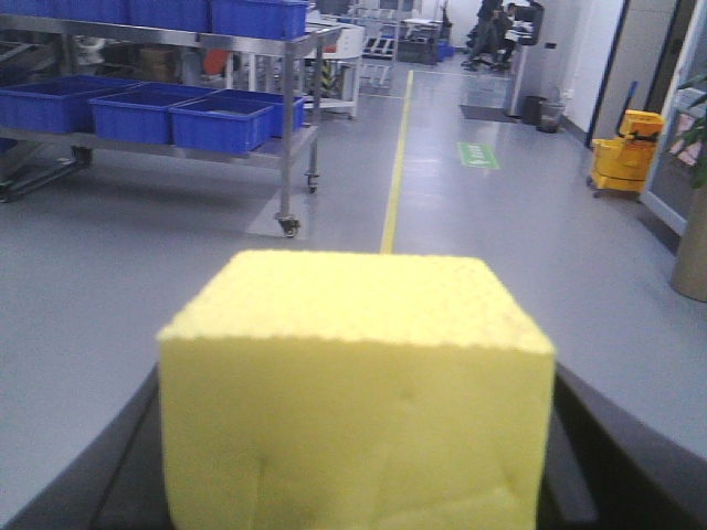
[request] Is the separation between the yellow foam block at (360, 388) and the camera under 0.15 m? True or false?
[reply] True.
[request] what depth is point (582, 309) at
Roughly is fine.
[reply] 2.2 m.
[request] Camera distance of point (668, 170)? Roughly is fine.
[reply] 2.9 m.
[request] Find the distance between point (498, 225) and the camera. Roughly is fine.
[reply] 3.0 m.
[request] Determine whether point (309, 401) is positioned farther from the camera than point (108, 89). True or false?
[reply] False.
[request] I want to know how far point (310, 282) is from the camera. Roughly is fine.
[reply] 0.1 m.
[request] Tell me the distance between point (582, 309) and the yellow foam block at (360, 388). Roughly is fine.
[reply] 2.3 m.
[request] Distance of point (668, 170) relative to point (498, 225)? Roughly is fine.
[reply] 0.9 m.
